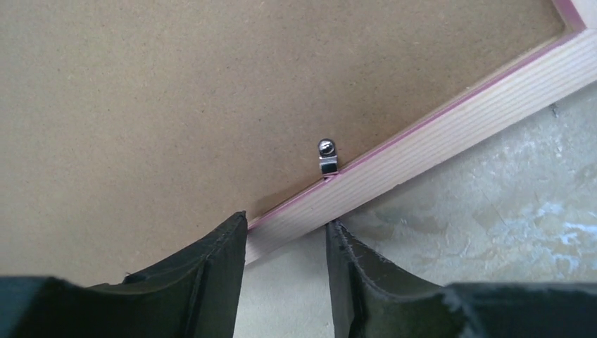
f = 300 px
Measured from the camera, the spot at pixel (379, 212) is 146 mm away.
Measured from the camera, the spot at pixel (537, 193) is 123 mm away.
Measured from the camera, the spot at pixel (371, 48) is 122 mm away.
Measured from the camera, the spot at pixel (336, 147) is 135 mm away.
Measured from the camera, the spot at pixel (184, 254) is 92 mm away.
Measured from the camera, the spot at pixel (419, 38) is 117 mm away.
